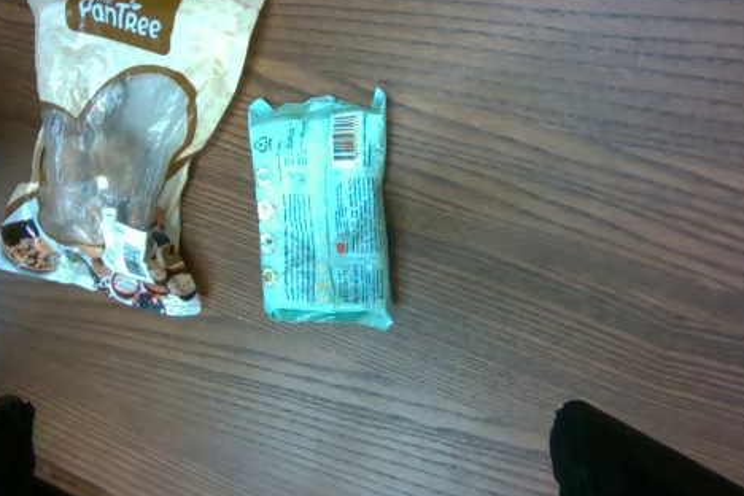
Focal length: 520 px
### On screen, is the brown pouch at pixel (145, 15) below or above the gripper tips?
Above

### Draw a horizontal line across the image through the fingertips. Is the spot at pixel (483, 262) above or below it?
Above

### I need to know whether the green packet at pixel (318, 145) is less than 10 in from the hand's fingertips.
Yes

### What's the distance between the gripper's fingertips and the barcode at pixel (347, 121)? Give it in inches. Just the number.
7.8

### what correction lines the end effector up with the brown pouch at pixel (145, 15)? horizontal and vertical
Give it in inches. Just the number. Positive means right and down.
-3.6, -2.5

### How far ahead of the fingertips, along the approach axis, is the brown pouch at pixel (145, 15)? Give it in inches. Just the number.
9.5

